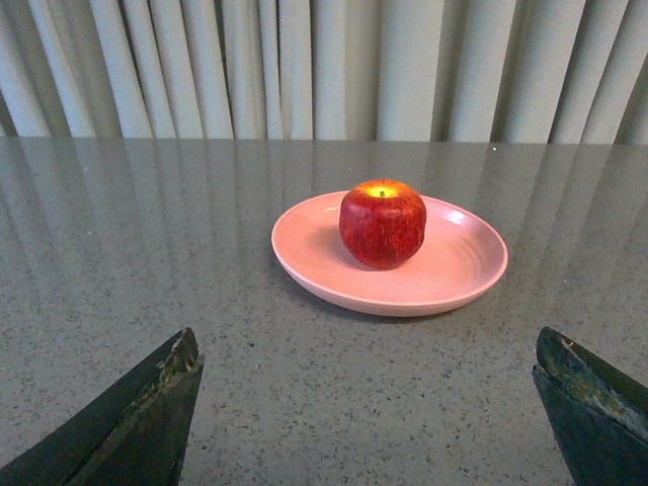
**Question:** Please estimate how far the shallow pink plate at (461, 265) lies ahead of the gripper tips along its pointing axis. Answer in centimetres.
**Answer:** Still 21.4 cm.

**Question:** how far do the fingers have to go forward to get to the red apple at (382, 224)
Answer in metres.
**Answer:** That'd be 0.195 m.

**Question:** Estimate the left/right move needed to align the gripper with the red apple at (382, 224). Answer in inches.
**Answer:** Roughly 1.4 in right.

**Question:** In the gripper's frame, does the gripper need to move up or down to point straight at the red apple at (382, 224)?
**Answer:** The gripper should go down.

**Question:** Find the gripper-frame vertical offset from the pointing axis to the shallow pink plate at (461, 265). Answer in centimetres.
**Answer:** It's 11.6 cm down in the gripper's frame.

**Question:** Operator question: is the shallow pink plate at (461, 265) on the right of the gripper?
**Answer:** Yes.

